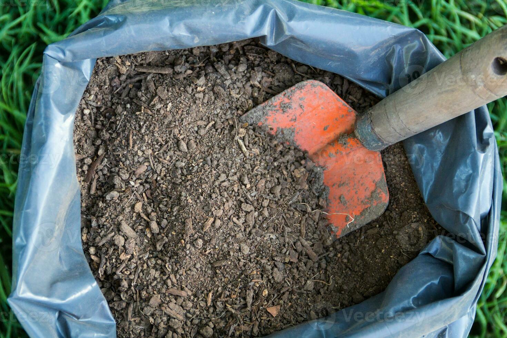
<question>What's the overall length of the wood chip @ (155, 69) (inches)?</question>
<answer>1.0</answer>
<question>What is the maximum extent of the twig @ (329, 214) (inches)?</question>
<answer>1.6</answer>
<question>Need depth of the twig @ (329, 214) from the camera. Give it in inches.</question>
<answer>16.3</answer>
